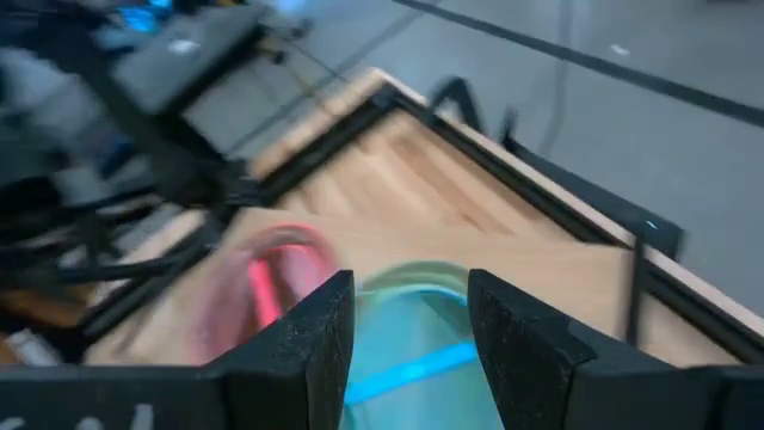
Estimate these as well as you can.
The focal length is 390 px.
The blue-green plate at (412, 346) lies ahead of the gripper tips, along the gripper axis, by 13.1 centimetres.
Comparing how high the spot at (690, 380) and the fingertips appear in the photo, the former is lower.
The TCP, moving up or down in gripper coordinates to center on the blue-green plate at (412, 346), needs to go 12.9 centimetres down.
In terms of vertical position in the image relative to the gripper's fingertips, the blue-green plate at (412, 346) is further down.
